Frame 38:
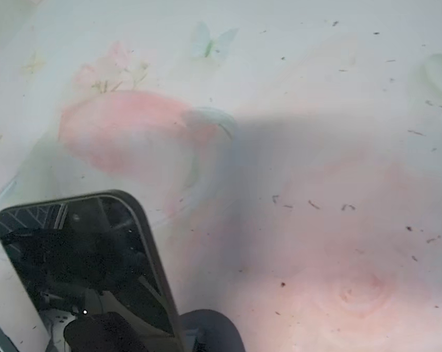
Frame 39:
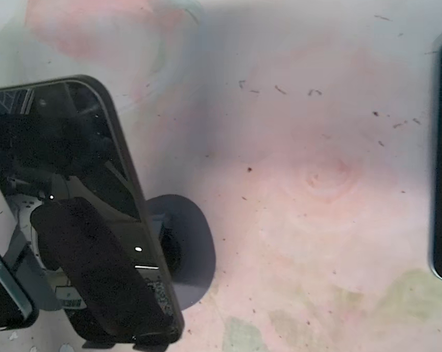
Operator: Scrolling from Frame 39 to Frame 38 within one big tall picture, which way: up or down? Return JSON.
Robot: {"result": "up"}
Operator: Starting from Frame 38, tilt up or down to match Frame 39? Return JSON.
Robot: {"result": "down"}
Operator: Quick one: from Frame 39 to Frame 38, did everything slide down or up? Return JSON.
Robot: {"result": "down"}
